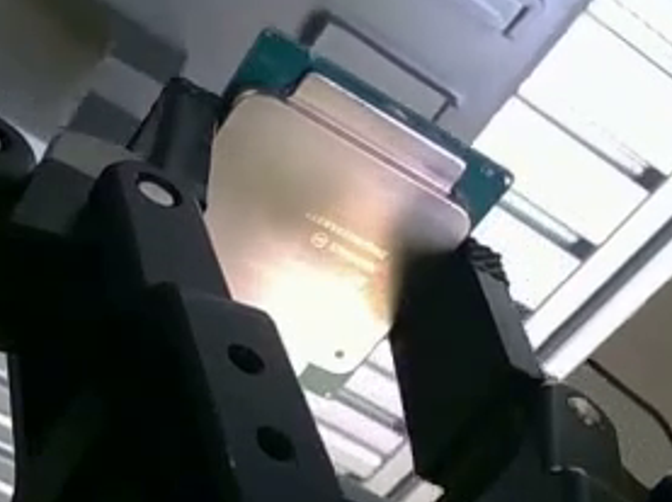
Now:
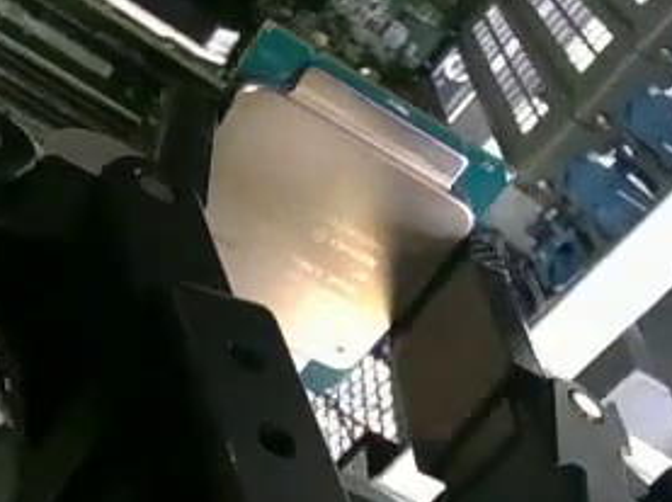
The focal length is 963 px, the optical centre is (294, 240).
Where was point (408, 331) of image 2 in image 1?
on the gripper
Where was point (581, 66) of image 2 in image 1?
out of view
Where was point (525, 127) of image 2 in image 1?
out of view
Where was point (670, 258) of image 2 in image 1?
out of view
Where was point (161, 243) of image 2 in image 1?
on the gripper
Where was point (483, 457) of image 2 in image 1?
on the gripper
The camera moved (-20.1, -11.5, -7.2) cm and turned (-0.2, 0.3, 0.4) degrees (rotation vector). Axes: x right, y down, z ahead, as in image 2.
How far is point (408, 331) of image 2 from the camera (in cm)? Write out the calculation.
Same point in image 1: it moves with the camera, so can't triangulate
Estimated depth ≈ 15.4 cm
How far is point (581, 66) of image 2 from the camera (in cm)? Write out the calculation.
Same point in image 1: out of view, so can't triangulate
Estimated depth ≈ 23.6 cm
